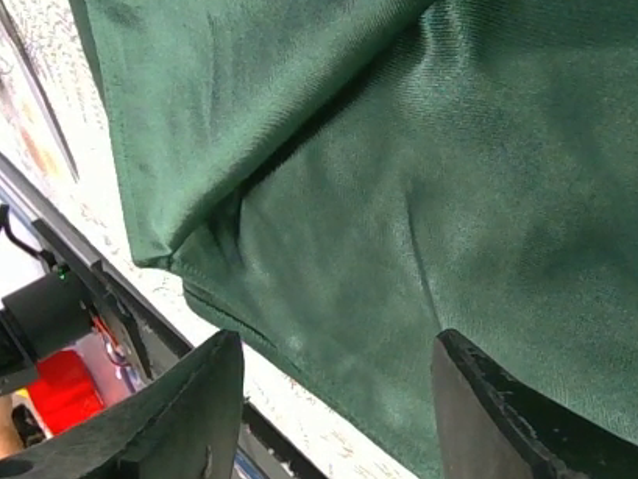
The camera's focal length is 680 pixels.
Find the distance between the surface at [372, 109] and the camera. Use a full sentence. The distance from the camera to the surface at [372, 109] is 15.7 centimeters.
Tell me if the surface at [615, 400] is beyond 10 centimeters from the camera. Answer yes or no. Yes
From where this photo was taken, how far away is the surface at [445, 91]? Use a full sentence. The range from the camera to the surface at [445, 91] is 13.5 centimeters.
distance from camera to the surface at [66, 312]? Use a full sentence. Seen from the camera, the surface at [66, 312] lies at a depth of 56.4 centimeters.
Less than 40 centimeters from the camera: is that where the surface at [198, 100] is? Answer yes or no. Yes
